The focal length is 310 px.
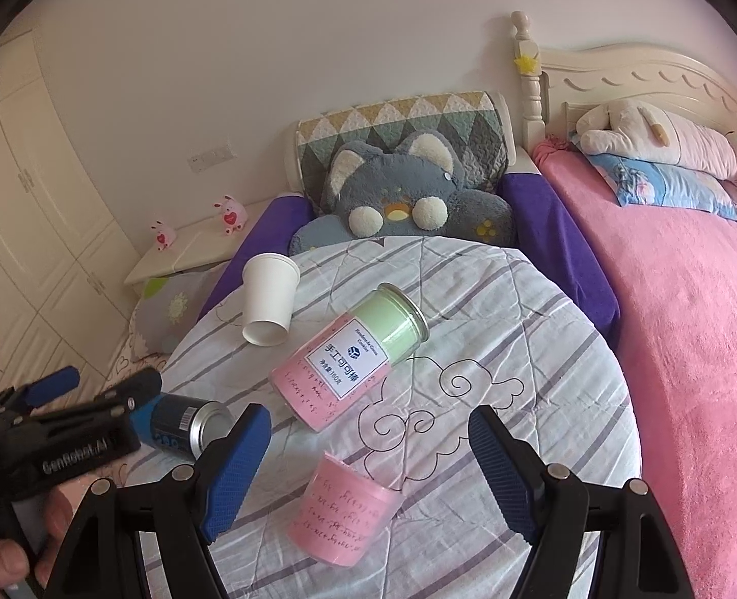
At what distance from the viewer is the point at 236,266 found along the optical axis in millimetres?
778

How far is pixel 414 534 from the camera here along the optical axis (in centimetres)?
17.6

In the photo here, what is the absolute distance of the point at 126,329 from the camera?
1542mm

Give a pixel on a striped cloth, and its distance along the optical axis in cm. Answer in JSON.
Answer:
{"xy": [501, 336], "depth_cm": 27.6}

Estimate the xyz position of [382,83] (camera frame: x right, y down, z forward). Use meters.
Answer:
(0.049, -0.751, 0.899)

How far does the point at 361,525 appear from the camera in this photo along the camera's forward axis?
0.516ft

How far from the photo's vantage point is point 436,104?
0.833 m

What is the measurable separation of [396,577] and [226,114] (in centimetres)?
142.7

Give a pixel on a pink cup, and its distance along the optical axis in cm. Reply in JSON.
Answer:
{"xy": [346, 514], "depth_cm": 15.8}

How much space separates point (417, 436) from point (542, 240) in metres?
0.523

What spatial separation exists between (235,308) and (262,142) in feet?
3.277

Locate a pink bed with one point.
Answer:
[705,310]

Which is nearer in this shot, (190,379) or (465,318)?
(465,318)

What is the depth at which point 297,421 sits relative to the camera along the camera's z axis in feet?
0.882

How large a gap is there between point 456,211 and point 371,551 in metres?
0.767

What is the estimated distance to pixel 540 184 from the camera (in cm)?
72.5

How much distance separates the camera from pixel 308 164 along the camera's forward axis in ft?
3.136

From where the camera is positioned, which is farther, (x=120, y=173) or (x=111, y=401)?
(x=120, y=173)

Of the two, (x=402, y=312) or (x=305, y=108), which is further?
(x=305, y=108)

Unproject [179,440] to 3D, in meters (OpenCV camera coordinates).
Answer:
(-0.166, 0.119, 0.218)
